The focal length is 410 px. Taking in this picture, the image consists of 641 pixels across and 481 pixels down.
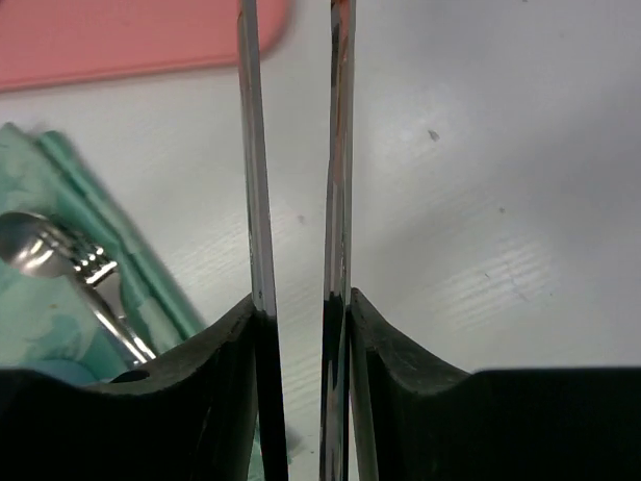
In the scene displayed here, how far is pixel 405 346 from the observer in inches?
3.62

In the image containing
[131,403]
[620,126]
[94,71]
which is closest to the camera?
[131,403]

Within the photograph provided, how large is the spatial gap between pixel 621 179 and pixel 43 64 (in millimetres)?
358

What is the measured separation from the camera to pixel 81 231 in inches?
10.55

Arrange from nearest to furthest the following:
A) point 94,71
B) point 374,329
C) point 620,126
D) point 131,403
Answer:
point 131,403
point 374,329
point 620,126
point 94,71

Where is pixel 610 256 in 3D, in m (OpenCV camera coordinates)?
(0.163, 0.009, 0.228)

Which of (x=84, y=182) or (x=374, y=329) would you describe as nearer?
(x=374, y=329)

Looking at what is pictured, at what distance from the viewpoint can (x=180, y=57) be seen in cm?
25.3

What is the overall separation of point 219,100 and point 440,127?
13.5 centimetres

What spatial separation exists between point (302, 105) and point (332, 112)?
1.9 cm

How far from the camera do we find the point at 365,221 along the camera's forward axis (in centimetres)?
24.8

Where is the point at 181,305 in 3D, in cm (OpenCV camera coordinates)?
(-9.1, 4.3, 26.8)

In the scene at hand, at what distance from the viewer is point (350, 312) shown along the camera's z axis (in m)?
0.118

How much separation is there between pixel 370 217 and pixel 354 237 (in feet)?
0.053

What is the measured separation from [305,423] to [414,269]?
0.123 metres

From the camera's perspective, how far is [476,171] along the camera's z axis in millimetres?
235

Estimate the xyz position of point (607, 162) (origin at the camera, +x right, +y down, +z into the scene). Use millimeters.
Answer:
(158, -43, 224)

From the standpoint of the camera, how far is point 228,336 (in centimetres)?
9.8

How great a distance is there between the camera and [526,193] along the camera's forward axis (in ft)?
0.762

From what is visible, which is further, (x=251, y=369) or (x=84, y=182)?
(x=84, y=182)

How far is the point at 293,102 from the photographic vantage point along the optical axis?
248mm

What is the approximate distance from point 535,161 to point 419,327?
0.116 metres

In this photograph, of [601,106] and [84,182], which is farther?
[84,182]
